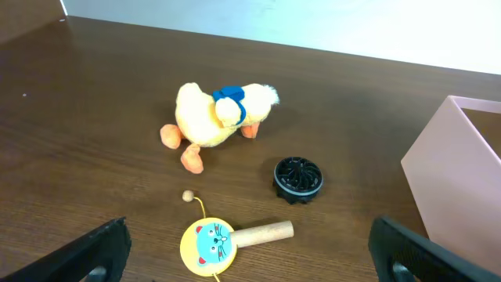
Moving forward 0.1m along where it's aimed, does the hand stay short of the yellow plush duck? Yes
how far to strafe and how far to raise or lower to aim at the rattle
No need to be exact. Depth aside, aligning with the rattle needs a move of 0.03m left and 0.10m down.
side-to-side offset of the yellow plush duck from fingertips
No need to be exact. To be in line with the yellow plush duck, the fingertips should slide 0.04m left.
lateral delta fingertips to the black wheel toy
No need to be exact. The left/right displacement of the black wheel toy relative to the tool tip is 0.05m right.
How far past the fingertips, in the pointing direction, is the rattle? No need to be exact. To be level with the rattle, the gripper must still advance 0.09m.
How much more forward travel do the fingers need to be level with the black wheel toy? No need to be exact. Measured along the approach axis, the fingertips are short of the black wheel toy by 0.15m.
